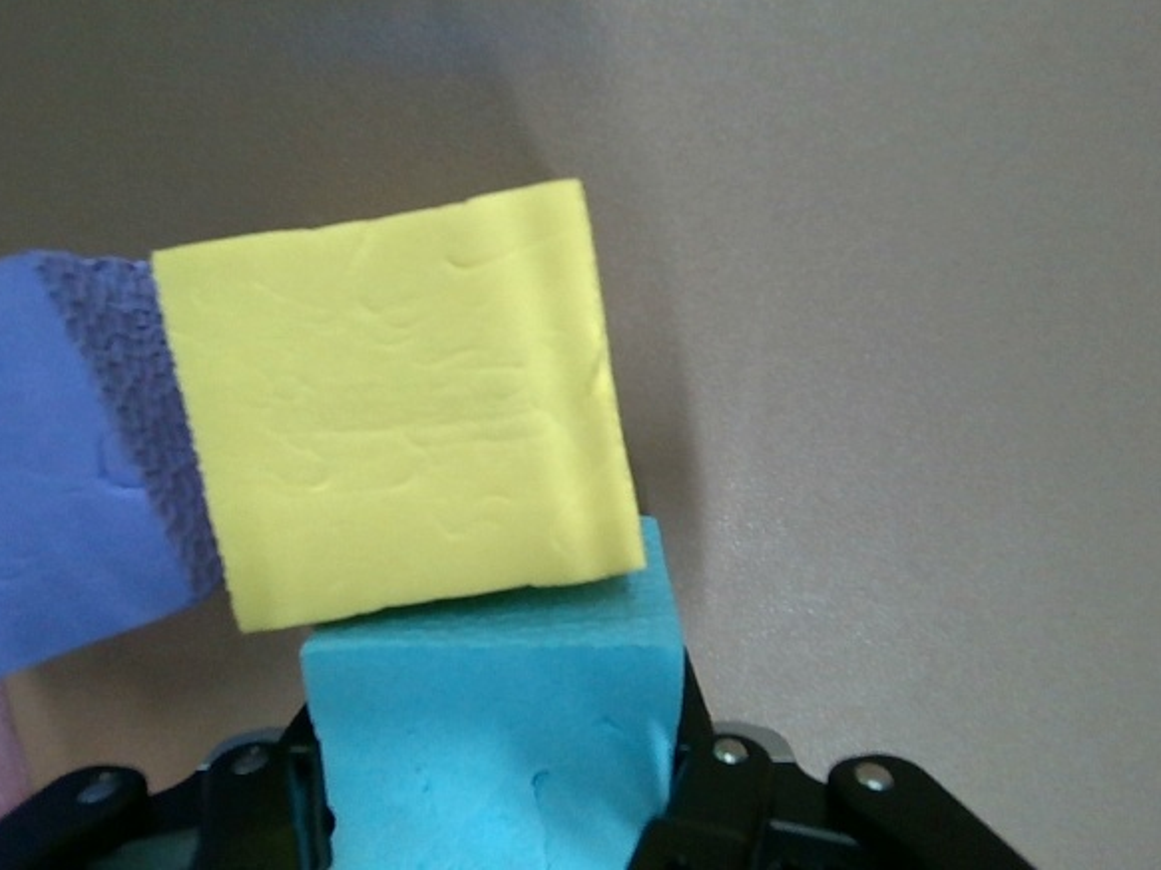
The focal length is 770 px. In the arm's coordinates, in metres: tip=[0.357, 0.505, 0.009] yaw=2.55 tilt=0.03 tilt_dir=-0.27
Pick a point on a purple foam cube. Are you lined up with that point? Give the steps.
Purple foam cube: pixel (20, 514)
Spot straight below the gripper: (513, 675)
Offset right in the picture ≈ -0.070 m
Offset up in the picture ≈ 0.048 m
Picture right, in the arm's axes = (cos(yaw), sin(yaw)) = (cos(2.55), sin(2.55)) = (-0.830, 0.558)
Picture up, in the arm's axes = (-sin(yaw), cos(yaw)) = (-0.558, -0.830)
Move = offset right · picture right + offset up · picture up = -0.070 · (-0.830, 0.558) + 0.048 · (-0.558, -0.830) = (0.031, -0.079) m
Goal = tip + move = (0.357, 0.505) + (0.031, -0.079) = (0.388, 0.426) m
Length of the move = √(0.031² + (-0.079)²) = 0.085 m
Lined up (within 0.02 m)? 0.085 ≥ 0.02, so no
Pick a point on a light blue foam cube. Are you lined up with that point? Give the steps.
Light blue foam cube: pixel (488, 733)
Spot straight below the gripper: (513, 675)
Offset right in the picture ≈ 0.001 m
Offset up in the picture ≈ 0.015 m (measured parallel to the ground, though from here the point appears below the landing spot)
Picture right, in the arm's axes = (cos(yaw), sin(yaw)) = (cos(2.55), sin(2.55)) = (-0.830, 0.558)
Picture up, in the arm's axes = (-sin(yaw), cos(yaw)) = (-0.558, -0.830)
Move = offset right · picture right + offset up · picture up = 0.001 · (-0.830, 0.558) + 0.015 · (-0.558, -0.830) = (-0.009, -0.012) m
Goal = tip + move = (0.357, 0.505) + (-0.009, -0.012) = (0.348, 0.493) m
Length of the move = √((-0.009)² + (-0.012)²) = 0.015 m
Lined up (within 0.02 m)? 0.015 < 0.02, so yes
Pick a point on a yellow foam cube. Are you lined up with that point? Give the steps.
Yellow foam cube: pixel (401, 405)
Spot straight below the gripper: (513, 675)
Offset right in the picture ≈ -0.011 m
Offset up in the picture ≈ 0.065 m
Picture right, in the arm's axes = (cos(yaw), sin(yaw)) = (cos(2.55), sin(2.55)) = (-0.830, 0.558)
Picture up, in the arm's axes = (-sin(yaw), cos(yaw)) = (-0.558, -0.830)
Move = offset right · picture right + offset up · picture up = -0.011 · (-0.830, 0.558) + 0.065 · (-0.558, -0.830) = (-0.027, -0.060) m
Goal = tip + move = (0.357, 0.505) + (-0.027, -0.060) = (0.330, 0.445) m
Length of the move = √((-0.027)² + (-0.060)²) = 0.066 m
Lined up (within 0.02 m)? 0.066 ≥ 0.02, so no
